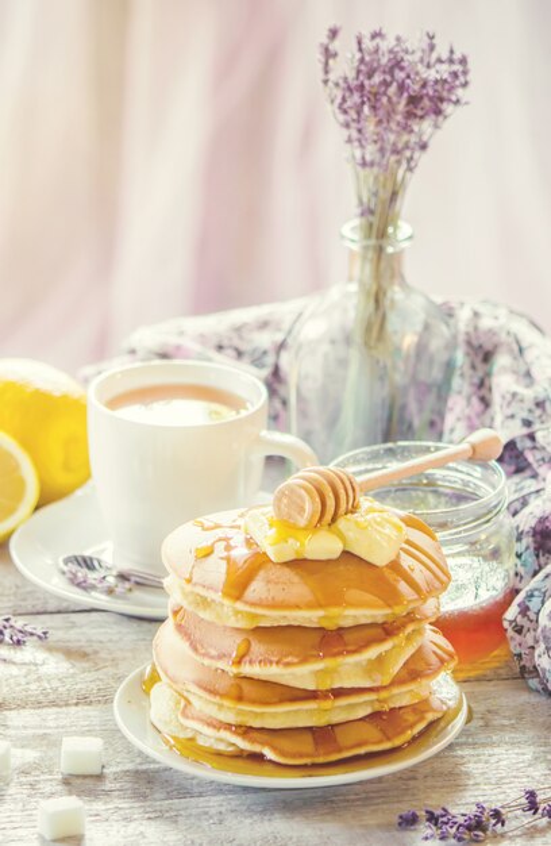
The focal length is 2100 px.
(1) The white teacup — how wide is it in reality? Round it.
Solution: 9 centimetres or so.
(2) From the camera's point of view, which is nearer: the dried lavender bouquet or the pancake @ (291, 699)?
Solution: the pancake
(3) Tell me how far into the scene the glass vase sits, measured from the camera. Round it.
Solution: It's 118 centimetres away.
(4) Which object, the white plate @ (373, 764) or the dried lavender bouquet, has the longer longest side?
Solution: The dried lavender bouquet, I'd say.
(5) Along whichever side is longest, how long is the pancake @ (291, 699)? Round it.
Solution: Around 12 centimetres, longest side.
